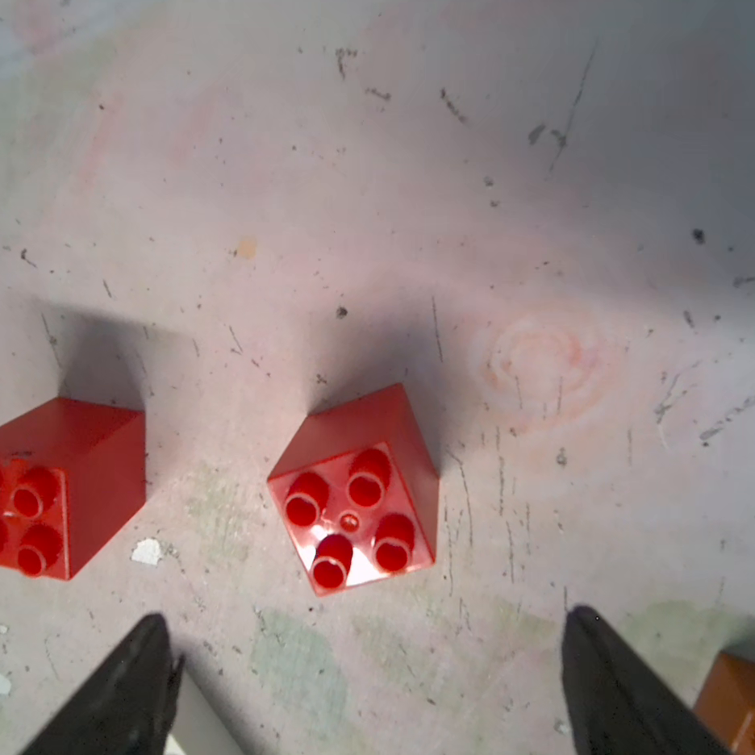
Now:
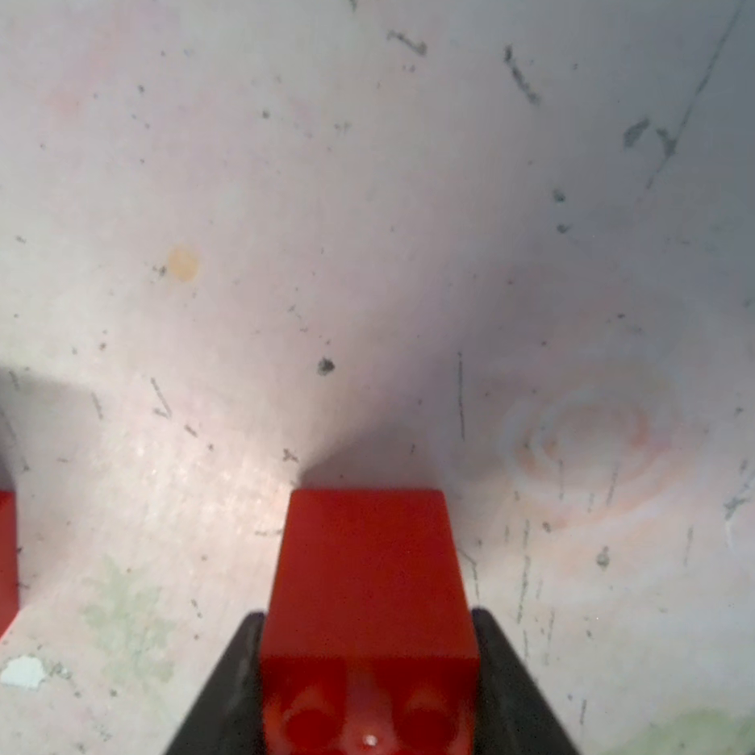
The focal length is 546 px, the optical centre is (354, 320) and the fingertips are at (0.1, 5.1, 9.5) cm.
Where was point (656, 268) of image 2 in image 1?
[566, 226]
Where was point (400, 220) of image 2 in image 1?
[383, 207]
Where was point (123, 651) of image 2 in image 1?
[213, 535]
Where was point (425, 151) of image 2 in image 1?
[395, 161]
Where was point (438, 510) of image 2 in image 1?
[401, 392]
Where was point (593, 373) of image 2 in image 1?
[531, 306]
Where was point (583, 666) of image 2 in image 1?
[559, 555]
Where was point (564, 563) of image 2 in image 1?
[531, 462]
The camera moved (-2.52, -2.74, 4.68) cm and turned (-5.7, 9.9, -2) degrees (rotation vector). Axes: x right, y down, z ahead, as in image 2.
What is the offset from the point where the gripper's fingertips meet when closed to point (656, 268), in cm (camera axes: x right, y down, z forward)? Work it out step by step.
Same point in image 1: (566, 226)
Lens distortion: small
With the camera's turn undone = (566, 226) rotated by (5.7, -9.9, 2) degrees = (470, 181)
Disparity in x = 470 - 656 = -186 px
Pixels from centre = 470 - 354 = 116 px
Depth = (focal length · move right - pixels from centre · move ahead) / disparity = (546 · (-2.52) - 116 · 4.68) / (-186) = (-1375.92 - 542.88) / (-186) = -1918.8 / (-186) = 10.3 cm
Right of the camera = (x - centre x) · depth / focal length = (656 - 354) · 10.3 / 546 = 5.7 cm
Down from the camera = (y - centre y) · depth / focal length = (268 - 320) · 10.3 / 546 = -1.0 cm
From the fingertips = (right, down, depth) - fingertips = (5.7, -1.0, 10.3) - (0.1, 5.1, 9.5) = (5.6, -6.1, 0.8) cm
Would the fingertips close on that exact spot? no
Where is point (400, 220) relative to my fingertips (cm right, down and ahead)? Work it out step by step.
Same point in image 1: (383, 207)
Lens distortion: small
With the camera's turn undone = (383, 207) rotated by (5.7, -9.9, 2) degrees = (293, 148)
Disparity in x = 293 - 400 = -107 px
Pixels from centre = 293 - 354 = -61 px
Depth = (focal length · move right - pixels from centre · move ahead) / disparity = (546 · (-2.52) - (-61) · 4.68) / (-107) = (-1375.92 - (-285.48)) / (-107) = -1090.44 / (-107) = 10.2 cm
Right of the camera = (x - centre x) · depth / focal length = (400 - 354) · 10.2 / 546 = 0.9 cm
Down from the camera = (y - centre y) · depth / focal length = (220 - 320) · 10.2 / 546 = -1.9 cm
From the fingertips = (right, down, depth) - fingertips = (0.9, -1.9, 10.2) - (0.1, 5.1, 9.5) = (0.8, -7.0, 0.7) cm
Would the fingertips close on that exact spot? no
